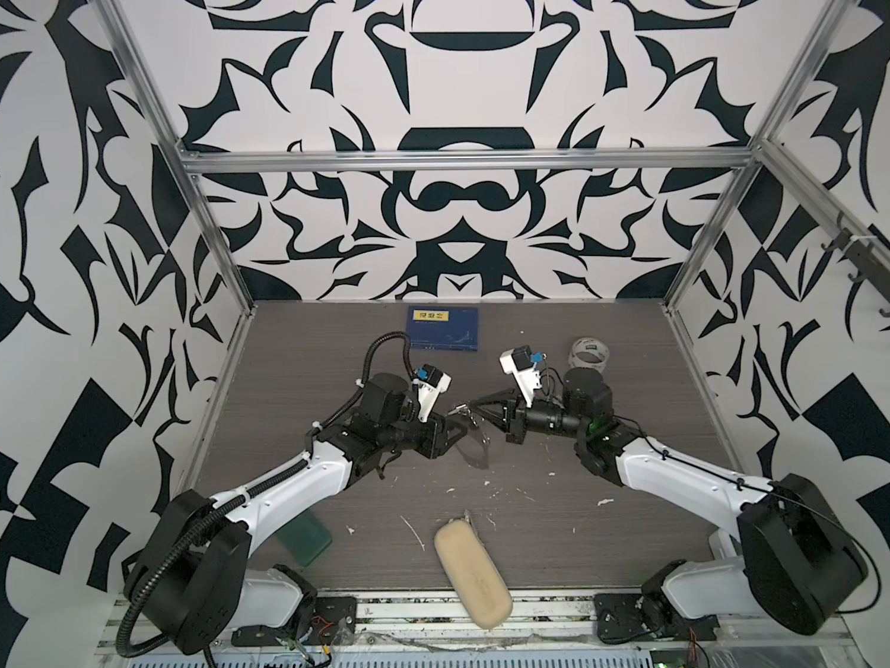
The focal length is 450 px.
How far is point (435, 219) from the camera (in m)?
1.083
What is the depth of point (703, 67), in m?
0.830
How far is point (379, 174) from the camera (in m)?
0.992
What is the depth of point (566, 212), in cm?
107.7
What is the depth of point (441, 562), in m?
0.796
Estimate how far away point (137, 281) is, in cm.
84.1
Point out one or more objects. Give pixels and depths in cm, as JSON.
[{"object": "beige glasses case", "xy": [478, 575], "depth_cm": 76.2}, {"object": "white slotted cable duct", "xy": [431, 665], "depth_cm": 71.7}, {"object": "green translucent plastic case", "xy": [307, 538], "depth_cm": 83.1}, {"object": "clear tape roll", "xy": [583, 353], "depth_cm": 112.2}]
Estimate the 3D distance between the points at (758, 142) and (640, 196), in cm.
23.2
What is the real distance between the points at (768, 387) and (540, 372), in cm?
55.3
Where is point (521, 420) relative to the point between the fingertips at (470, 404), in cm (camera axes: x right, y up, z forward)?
7.4, -1.5, -7.8
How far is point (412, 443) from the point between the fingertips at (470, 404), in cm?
12.1
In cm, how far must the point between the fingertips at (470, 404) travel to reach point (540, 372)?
13.5
